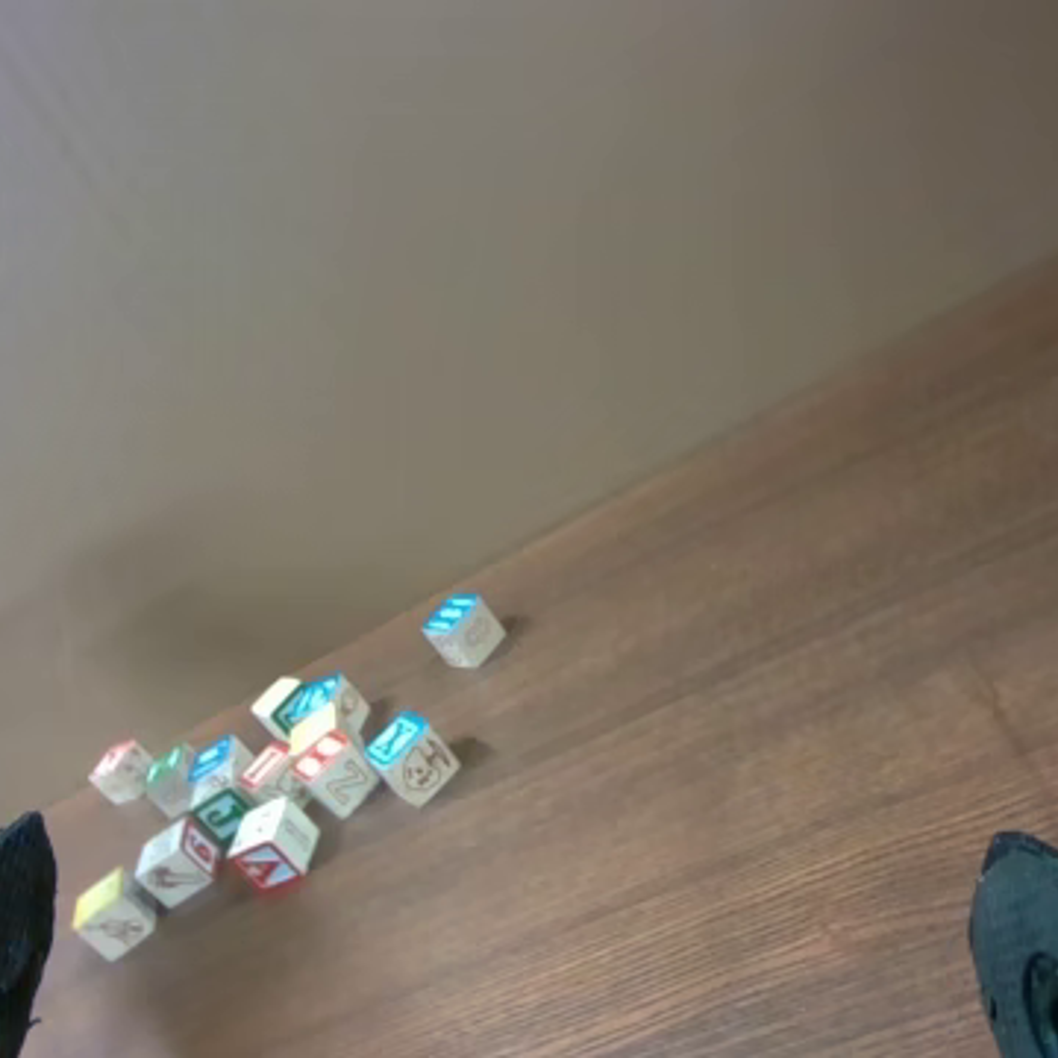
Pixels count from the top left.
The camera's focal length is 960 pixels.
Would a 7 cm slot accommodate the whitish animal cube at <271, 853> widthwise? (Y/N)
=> Y
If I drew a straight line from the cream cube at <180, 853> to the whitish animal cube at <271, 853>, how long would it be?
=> About 7.9 cm apart.
